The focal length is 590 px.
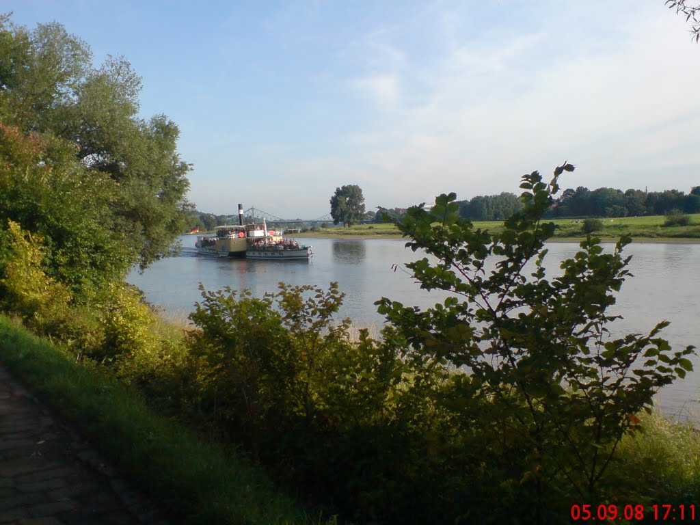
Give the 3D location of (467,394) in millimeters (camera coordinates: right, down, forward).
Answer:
(697, 786, 3498)

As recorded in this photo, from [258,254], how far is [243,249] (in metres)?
3.59

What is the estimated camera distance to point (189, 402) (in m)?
6.09

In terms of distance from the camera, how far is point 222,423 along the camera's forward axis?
19.0 ft

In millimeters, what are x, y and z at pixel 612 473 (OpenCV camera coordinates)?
(1523, 1222, 3408)

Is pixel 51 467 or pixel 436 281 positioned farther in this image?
pixel 51 467

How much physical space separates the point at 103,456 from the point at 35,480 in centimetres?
55

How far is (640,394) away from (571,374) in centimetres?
36

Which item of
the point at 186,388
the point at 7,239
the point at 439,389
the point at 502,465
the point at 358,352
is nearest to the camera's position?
the point at 502,465

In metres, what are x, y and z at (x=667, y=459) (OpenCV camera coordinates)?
(2.82, 1.75, 5.23)

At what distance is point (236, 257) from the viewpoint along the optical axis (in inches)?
2028

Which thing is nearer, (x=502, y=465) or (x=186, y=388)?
(x=502, y=465)

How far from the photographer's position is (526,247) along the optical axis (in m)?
3.66

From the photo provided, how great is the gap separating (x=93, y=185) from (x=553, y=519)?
15.8 metres

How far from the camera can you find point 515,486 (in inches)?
137

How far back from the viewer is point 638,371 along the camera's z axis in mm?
3264

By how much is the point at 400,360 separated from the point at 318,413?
0.89 metres

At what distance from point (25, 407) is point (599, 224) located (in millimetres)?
6293

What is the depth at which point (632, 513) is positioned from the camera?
3.31 meters

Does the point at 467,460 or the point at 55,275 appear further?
the point at 55,275

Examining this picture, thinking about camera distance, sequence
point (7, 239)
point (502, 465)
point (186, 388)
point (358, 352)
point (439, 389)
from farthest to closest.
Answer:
point (7, 239)
point (186, 388)
point (358, 352)
point (439, 389)
point (502, 465)

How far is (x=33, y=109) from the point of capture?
2180cm

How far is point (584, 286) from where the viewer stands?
3.40 metres
